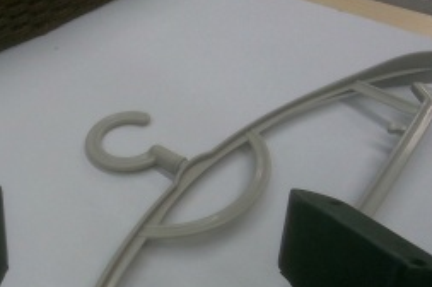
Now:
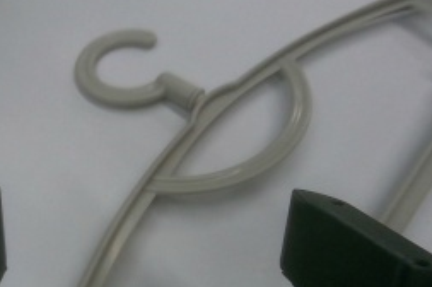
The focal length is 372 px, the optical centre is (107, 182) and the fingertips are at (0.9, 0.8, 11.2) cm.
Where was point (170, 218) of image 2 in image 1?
[159, 258]
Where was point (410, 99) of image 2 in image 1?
[354, 162]
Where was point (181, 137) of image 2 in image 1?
[167, 194]
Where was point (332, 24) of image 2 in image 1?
[288, 105]
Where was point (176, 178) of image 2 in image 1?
[163, 226]
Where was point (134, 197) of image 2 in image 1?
[128, 241]
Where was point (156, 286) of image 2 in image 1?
out of view
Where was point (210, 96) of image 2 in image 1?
[191, 162]
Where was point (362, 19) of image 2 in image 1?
[314, 100]
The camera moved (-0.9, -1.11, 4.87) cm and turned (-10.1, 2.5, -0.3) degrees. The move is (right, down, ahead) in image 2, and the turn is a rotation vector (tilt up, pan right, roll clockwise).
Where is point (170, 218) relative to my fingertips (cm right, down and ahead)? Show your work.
Match in image 1: (159, 258)
Lens distortion: small
Corrected for the turn = (159, 258) rotated by (10.1, -2.5, 0.3) degrees = (141, 191)
Parallax in x = 141 - 170 = -29 px
Pixels from centre = 141 - 107 = 34 px
Depth = (focal length * move right - pixels from centre * move ahead) / parallax = (372 * (-0.9) - 34 * 4.87) / (-29) = (-334.8 - 165.58) / (-29) = -500.38 / (-29) = 17.3 cm
Right of the camera = (x - centre x) * depth / focal length = (170 - 107) * 17.3 / 372 = 2.9 cm
Down from the camera = (y - centre y) * depth / focal length = (218 - 182) * 17.3 / 372 = 1.7 cm
Offset = (right, down, depth) - fingertips = (2.9, 1.7, 17.3) - (0.9, 0.8, 11.2) = (2.0, 0.9, 6.1) cm
Between the fingers? no
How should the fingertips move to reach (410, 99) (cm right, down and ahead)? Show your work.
Match in image 1: (354, 162)
Lens distortion: small
Corrected for the turn = (354, 162) rotated by (10.1, -2.5, 0.3) degrees = (337, 98)
Parallax in x = 337 - 410 = -73 px
Pixels from centre = 337 - 107 = 230 px
Depth = (focal length * move right - pixels from centre * move ahead) / parallax = (372 * (-0.9) - 230 * 4.87) / (-73) = (-334.8 - 1120.1) / (-73) = -1454.9 / (-73) = 19.9 cm
Right of the camera: about 16.4 cm
Down from the camera: about -4.5 cm
Offset = (right, down, depth) - fingertips = (16.4, -4.5, 19.9) - (0.9, 0.8, 11.2) = (15.5, -5.3, 8.7) cm
Between the fingers? no
